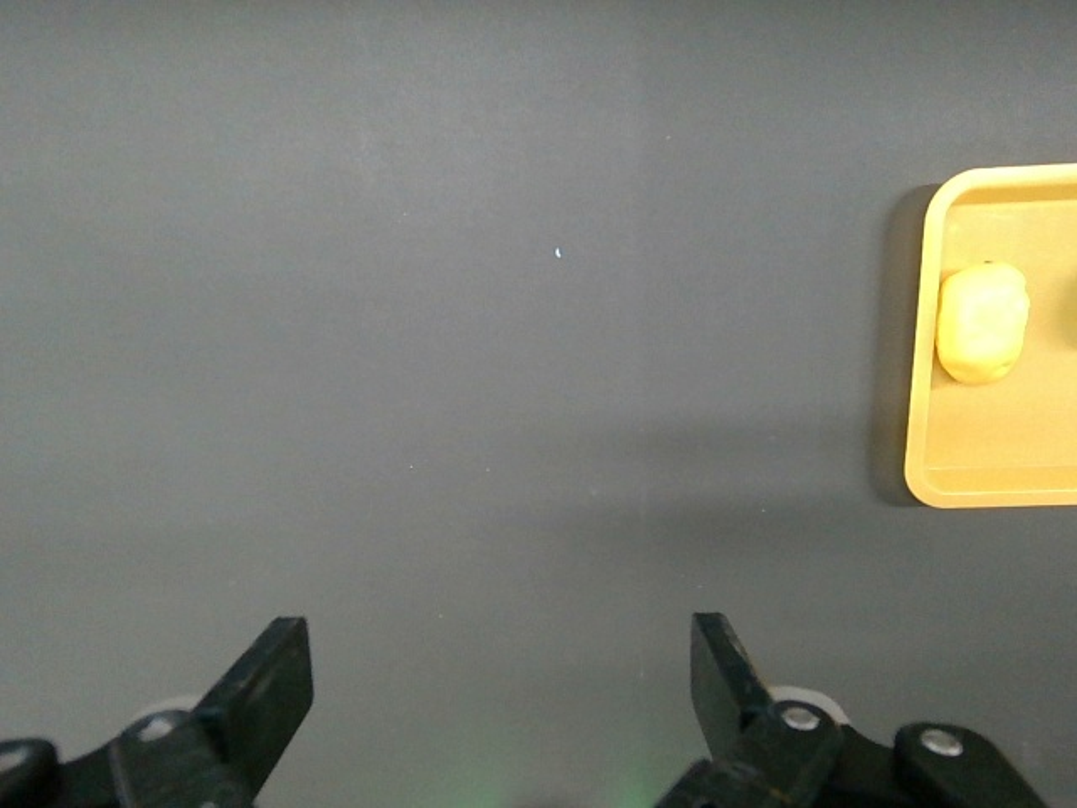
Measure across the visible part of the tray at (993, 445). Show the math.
Real span ≈ 27.0 cm
Edge pixels: (991, 169), (991, 505)
Apparent span = 505 - 169 = 336 px
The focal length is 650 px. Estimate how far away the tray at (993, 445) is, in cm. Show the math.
Distance from the camera = focal length * real span / apparent span = 650 * 27.0 / 336 = 52.2 cm
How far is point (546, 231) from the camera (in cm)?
51.7
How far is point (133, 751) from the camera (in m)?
0.100
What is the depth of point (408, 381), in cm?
55.2
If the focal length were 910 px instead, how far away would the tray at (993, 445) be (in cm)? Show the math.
Distance from the camera = focal length * real span / apparent span = 910 * 27.0 / 336 = 73.1 cm
